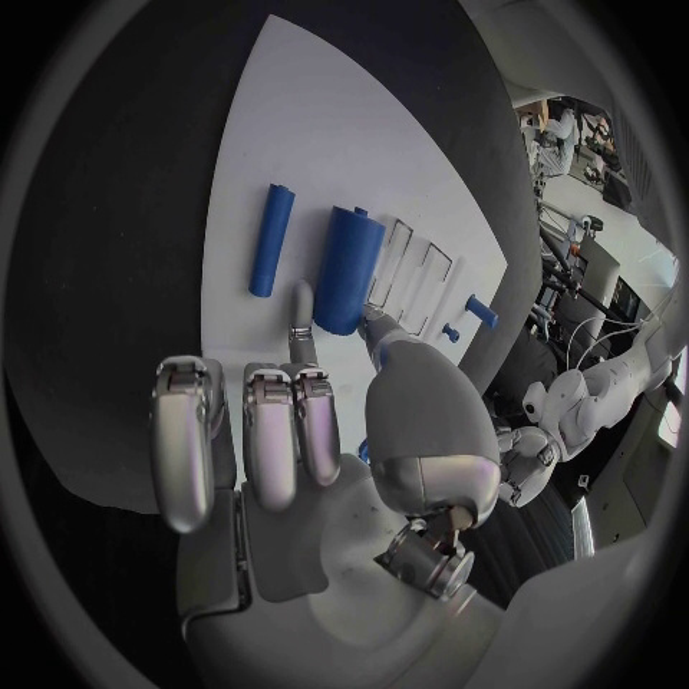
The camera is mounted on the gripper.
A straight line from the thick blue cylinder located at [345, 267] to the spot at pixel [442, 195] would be 11.9 centimeters long.
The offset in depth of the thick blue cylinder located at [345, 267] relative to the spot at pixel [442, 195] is -3.3 centimeters.
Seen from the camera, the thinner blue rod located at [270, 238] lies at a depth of 9.2 centimeters.
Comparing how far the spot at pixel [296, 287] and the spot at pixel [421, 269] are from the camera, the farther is the spot at pixel [421, 269].
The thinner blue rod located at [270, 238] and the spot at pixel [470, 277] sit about 22.6 centimeters from each other.
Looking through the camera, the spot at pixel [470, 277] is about 20.1 centimeters away.
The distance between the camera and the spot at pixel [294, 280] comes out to 12.4 centimeters.
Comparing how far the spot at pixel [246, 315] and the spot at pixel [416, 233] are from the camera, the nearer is the spot at pixel [246, 315].
